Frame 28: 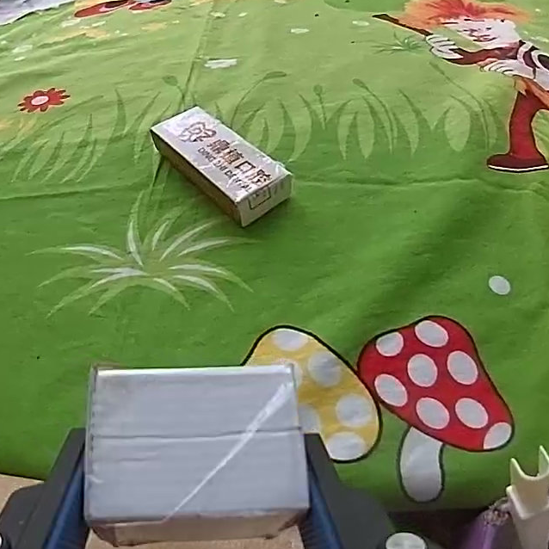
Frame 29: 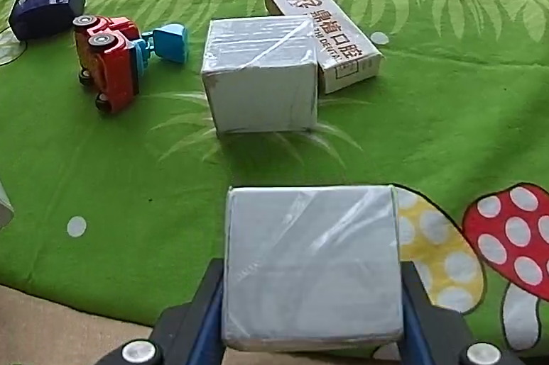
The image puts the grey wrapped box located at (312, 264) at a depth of 103 millimeters.
